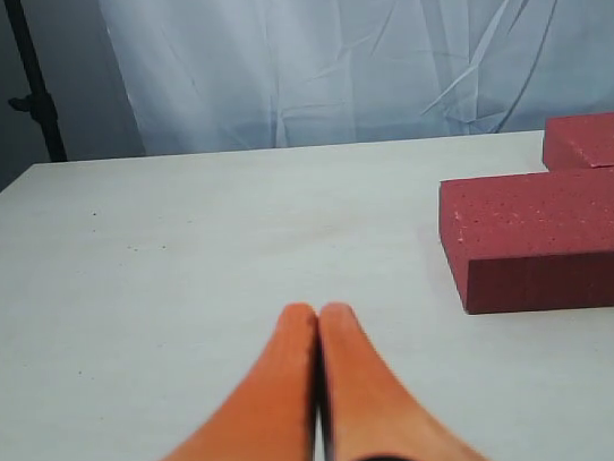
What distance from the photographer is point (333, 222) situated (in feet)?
1.78

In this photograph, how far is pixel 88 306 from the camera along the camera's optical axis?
0.47 metres

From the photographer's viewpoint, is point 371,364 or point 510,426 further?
point 510,426

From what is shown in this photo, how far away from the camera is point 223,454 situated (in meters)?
0.07

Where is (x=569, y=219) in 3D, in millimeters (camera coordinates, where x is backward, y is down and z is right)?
(-412, -9, 193)

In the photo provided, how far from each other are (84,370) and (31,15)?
0.53 meters

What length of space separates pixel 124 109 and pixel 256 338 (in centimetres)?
48.5

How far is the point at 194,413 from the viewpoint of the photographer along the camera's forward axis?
0.36m

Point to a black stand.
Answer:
(30, 66)

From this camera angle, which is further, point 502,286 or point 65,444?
point 502,286

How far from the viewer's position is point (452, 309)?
0.42 meters

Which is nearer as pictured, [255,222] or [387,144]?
[255,222]

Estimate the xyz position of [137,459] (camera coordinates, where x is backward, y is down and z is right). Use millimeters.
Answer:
(-340, 134, -100)

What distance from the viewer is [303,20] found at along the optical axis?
0.67m

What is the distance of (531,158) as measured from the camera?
0.62 meters

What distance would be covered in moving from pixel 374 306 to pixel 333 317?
32.8 centimetres

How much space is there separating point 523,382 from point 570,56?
1.551ft

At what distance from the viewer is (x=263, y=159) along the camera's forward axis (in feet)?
2.26
